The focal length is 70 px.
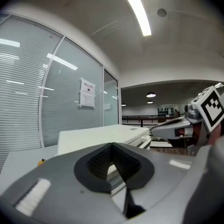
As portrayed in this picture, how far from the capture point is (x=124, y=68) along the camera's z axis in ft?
7.661

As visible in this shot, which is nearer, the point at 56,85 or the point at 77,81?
the point at 56,85

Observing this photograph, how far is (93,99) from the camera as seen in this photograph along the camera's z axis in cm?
117.5

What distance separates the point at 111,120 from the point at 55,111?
1.444 metres

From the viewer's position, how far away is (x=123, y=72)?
235.0cm

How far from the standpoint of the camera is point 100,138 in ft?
0.755

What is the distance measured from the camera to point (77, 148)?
140 millimetres

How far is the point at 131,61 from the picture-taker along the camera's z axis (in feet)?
7.149

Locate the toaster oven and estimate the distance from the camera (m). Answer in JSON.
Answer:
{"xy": [99, 135], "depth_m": 0.252}

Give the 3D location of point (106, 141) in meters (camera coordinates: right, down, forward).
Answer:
(-0.018, 0.095, 0.196)

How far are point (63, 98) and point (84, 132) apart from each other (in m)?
0.701

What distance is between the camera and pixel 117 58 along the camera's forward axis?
2234 mm

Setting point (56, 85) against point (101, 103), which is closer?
point (56, 85)

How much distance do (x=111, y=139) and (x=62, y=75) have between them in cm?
97.9

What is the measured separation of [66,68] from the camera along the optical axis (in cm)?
70.6

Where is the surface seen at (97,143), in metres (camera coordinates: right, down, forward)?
(-0.042, 0.094, 0.186)

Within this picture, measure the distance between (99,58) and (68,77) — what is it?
1.056 metres

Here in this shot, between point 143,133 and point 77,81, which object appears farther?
point 77,81
